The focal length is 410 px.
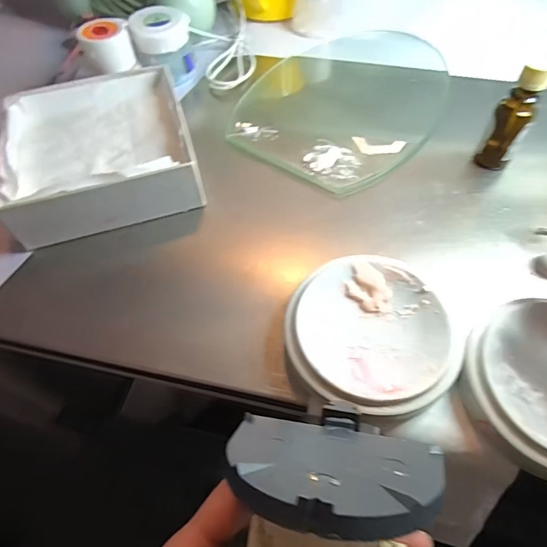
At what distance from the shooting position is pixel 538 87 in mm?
255

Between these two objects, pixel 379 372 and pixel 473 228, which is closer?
pixel 379 372

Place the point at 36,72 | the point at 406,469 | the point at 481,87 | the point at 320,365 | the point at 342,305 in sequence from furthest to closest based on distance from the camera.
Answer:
the point at 36,72 → the point at 481,87 → the point at 342,305 → the point at 320,365 → the point at 406,469

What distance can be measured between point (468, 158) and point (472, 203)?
0.152 ft

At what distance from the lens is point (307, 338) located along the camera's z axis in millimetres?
215

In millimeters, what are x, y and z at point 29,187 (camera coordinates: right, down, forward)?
(-158, -55, 265)

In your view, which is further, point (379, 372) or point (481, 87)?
point (481, 87)

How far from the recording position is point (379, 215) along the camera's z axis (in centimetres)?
28.7

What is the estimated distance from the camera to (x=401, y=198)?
11.58 inches

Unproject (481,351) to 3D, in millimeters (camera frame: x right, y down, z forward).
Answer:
(106, 40, 206)

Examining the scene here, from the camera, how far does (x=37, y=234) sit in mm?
269

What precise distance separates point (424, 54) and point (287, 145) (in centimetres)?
19.1

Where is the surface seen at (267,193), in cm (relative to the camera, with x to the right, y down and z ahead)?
(-0.4, -5.9, 30.0)

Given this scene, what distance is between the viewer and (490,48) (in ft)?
1.424

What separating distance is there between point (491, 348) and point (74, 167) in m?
0.283

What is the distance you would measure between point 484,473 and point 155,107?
0.325 meters

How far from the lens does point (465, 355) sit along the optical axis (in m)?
0.209

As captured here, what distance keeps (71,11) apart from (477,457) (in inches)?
20.67

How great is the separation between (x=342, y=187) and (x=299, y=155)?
0.144 ft

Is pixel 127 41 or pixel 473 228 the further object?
pixel 127 41

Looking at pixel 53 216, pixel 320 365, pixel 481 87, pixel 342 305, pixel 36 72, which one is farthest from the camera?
pixel 36 72

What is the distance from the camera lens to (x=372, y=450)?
138 millimetres

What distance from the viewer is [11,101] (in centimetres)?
31.1
